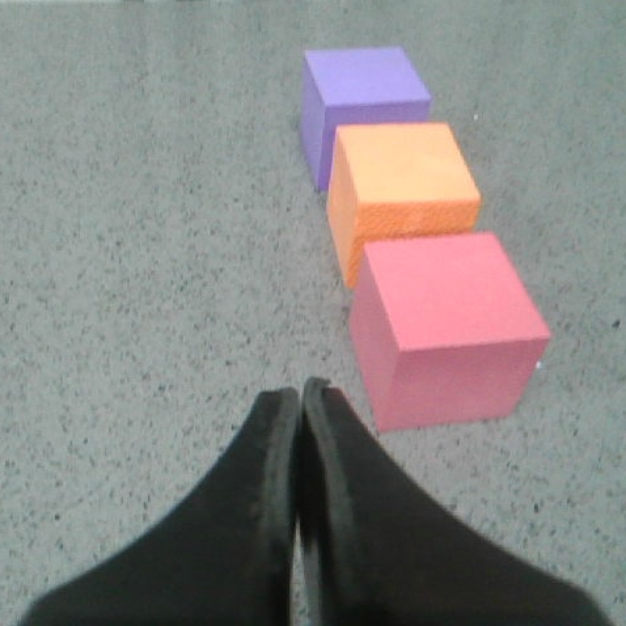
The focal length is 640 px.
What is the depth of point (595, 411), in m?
0.288
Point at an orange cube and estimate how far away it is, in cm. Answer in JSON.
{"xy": [400, 184], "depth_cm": 29.9}
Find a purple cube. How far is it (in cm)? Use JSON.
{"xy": [359, 85], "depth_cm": 36.0}
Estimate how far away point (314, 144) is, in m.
0.378
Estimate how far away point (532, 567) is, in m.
0.064
